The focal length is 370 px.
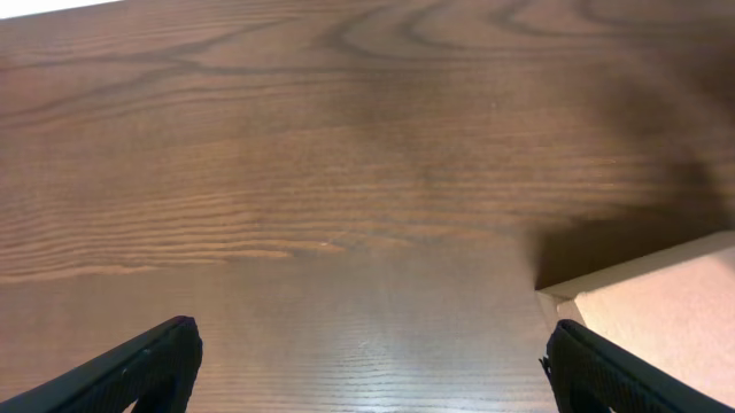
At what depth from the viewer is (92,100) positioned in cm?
46.8

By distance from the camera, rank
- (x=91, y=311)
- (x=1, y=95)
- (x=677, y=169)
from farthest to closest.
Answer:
(x=1, y=95)
(x=91, y=311)
(x=677, y=169)

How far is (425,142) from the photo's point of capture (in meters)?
0.42

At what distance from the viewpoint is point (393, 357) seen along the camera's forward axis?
15.35 inches

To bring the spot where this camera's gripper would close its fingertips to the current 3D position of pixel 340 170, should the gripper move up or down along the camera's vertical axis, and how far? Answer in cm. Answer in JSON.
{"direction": "up", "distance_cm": 7.5}

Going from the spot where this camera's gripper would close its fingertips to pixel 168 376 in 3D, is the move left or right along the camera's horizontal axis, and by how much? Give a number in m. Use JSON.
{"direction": "left", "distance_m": 0.044}

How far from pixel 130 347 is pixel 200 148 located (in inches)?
16.25

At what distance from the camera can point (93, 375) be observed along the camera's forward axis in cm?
6.3

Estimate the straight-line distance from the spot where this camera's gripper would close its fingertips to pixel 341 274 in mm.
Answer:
316

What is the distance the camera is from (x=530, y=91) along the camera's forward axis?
41.5 centimetres

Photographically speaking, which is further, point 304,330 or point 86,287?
point 86,287

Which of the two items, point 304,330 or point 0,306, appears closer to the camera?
point 304,330

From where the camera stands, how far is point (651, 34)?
16.16 inches

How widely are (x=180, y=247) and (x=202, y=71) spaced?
8.50 inches

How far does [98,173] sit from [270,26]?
0.911 ft

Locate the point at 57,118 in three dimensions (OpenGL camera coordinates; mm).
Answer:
(-397, 112, -469)

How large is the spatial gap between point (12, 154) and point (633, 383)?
25.54 inches

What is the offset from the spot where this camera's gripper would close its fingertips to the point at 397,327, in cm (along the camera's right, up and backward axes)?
(3.0, -9.4, -29.9)

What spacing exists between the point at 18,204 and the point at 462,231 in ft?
1.76

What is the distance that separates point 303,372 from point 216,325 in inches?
4.35

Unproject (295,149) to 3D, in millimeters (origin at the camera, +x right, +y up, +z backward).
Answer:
(-86, 66, -432)

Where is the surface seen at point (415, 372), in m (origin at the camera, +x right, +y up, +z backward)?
(0.046, -0.172, -0.386)

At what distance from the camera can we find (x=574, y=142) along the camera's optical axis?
0.40 meters

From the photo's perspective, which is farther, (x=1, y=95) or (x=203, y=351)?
(x=1, y=95)

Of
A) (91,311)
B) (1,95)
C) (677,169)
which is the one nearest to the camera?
(677,169)

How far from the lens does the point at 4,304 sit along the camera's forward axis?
0.44 metres

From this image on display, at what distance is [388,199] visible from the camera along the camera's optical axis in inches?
16.28
